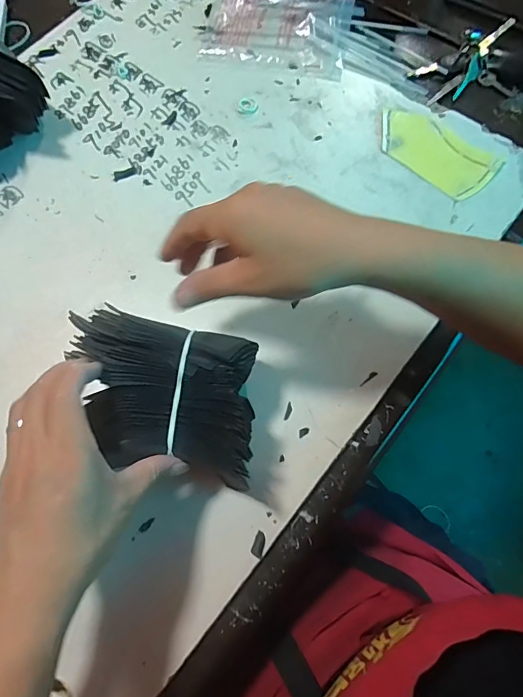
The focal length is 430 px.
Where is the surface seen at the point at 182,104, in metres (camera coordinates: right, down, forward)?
(-0.089, -0.274, 0.488)

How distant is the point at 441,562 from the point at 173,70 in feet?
2.032

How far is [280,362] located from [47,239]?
265mm

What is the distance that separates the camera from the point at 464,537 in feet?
3.447

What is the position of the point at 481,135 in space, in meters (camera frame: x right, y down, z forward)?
(0.233, -0.225, 0.458)

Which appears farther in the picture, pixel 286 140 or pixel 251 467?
pixel 286 140

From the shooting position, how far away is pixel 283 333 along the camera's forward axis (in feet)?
1.311

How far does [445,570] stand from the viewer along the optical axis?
1.472ft

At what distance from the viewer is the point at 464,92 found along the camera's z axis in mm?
489

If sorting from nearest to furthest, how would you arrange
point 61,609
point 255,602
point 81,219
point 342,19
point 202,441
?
point 61,609 < point 202,441 < point 255,602 < point 81,219 < point 342,19

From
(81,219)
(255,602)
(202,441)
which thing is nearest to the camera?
(202,441)

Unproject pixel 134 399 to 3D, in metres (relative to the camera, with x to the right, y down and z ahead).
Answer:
(-0.090, 0.036, 0.307)

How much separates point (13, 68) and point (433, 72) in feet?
1.452

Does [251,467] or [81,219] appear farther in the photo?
[81,219]

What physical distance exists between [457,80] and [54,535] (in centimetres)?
57.8

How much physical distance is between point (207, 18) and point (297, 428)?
50.2 cm

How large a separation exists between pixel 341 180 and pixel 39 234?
1.026 feet

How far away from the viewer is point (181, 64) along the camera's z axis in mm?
504

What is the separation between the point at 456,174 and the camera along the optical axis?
448 millimetres

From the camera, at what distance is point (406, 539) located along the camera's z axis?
468 mm

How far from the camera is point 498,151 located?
45.0 centimetres

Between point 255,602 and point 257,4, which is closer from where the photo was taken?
point 255,602

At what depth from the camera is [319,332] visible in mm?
399
